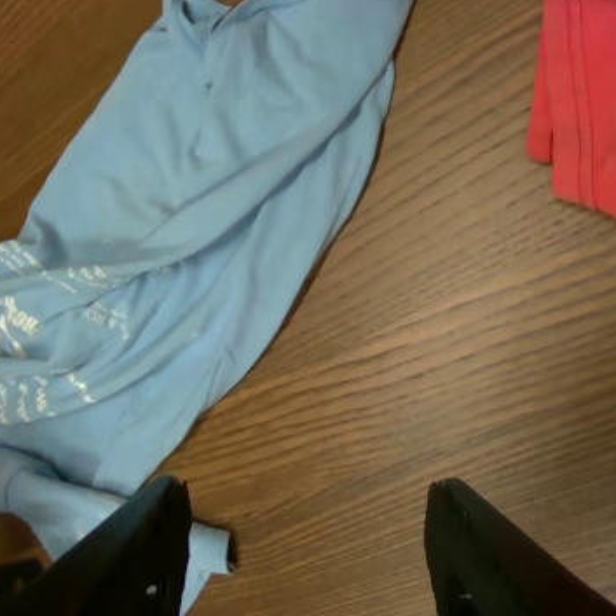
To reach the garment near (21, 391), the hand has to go left.
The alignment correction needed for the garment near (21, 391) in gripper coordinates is 208 mm to the left and 159 mm down.
